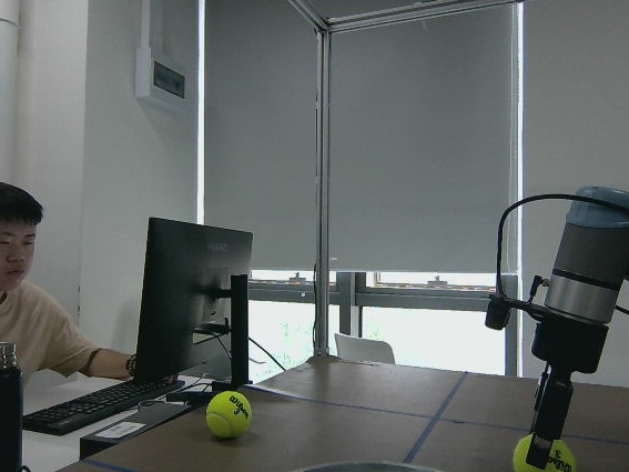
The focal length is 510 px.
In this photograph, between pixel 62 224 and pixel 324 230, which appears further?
pixel 62 224

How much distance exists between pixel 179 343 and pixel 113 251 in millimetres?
1419

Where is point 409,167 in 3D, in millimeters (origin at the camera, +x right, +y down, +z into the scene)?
(472, -340, 2544)

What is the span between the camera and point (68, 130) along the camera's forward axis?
2.21m

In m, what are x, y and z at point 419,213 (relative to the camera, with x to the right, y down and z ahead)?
(0.518, -0.109, 2.521)

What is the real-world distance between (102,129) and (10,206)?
121.3 centimetres

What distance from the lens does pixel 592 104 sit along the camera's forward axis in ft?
7.21

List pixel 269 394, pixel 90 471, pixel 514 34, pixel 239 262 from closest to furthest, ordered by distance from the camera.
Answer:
pixel 90 471 < pixel 269 394 < pixel 239 262 < pixel 514 34

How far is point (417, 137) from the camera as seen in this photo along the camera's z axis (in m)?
2.53

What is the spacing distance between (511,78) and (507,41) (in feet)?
0.57

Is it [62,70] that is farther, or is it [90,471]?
[62,70]

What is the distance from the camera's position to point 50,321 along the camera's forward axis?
1477 millimetres

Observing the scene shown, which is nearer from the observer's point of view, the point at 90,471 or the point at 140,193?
the point at 90,471

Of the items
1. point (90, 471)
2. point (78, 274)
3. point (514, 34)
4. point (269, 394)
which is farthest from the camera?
point (514, 34)

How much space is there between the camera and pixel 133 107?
2.48 metres

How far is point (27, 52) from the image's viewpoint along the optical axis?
7.524ft

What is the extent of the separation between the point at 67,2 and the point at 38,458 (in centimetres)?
198.8

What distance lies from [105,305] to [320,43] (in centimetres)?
152.9

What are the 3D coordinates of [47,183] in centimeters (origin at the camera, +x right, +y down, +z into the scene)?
(-114.6, -22.3, 223.1)

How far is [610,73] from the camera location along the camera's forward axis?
2.17 meters

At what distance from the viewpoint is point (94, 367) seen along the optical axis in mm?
1519

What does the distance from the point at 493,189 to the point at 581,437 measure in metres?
1.73

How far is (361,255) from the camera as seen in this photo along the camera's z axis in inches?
103.42
